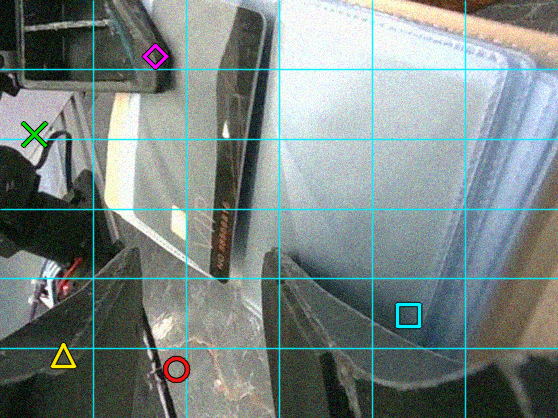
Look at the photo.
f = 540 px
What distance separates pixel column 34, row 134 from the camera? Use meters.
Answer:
~0.775 m.
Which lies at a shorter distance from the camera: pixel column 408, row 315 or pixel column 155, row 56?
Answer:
Pixel column 408, row 315.
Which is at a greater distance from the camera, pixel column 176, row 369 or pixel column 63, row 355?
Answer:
Pixel column 176, row 369.
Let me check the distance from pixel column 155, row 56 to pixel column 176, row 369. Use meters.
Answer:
~0.277 m.
